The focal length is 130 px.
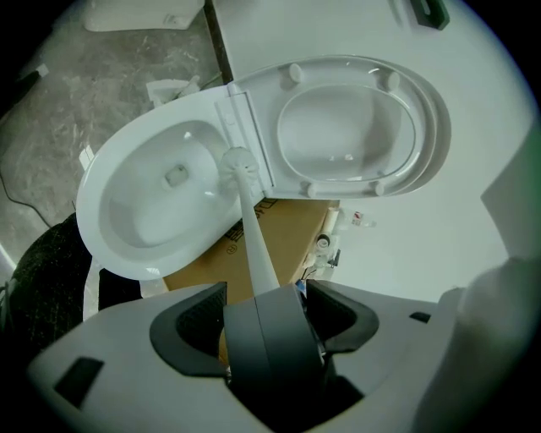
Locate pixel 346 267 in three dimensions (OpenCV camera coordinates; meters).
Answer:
(0.555, 0.365, 0.813)

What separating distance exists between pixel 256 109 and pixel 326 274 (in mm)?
860

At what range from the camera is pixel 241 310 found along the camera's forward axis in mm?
81

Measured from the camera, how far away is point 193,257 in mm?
318

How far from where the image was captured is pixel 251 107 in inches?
11.31

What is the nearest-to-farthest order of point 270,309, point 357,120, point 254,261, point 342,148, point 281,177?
point 270,309 < point 254,261 < point 357,120 < point 342,148 < point 281,177

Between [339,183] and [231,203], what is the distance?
34.2cm

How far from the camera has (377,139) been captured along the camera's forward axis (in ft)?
0.831

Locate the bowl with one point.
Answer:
[128, 244]

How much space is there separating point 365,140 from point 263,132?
11.44 inches

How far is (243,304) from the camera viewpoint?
0.282 ft

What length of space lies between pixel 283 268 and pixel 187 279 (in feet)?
0.979

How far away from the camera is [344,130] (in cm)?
27.6

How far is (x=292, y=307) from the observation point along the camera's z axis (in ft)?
0.256

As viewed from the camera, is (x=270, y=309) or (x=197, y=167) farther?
(x=197, y=167)

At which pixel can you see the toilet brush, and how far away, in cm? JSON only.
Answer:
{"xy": [254, 244], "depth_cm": 12.6}

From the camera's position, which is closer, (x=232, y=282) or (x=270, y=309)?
(x=270, y=309)

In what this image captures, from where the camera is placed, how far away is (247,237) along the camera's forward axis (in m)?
0.133

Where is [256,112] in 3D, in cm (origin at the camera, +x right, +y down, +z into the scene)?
(-3.6, -29.0, 29.2)
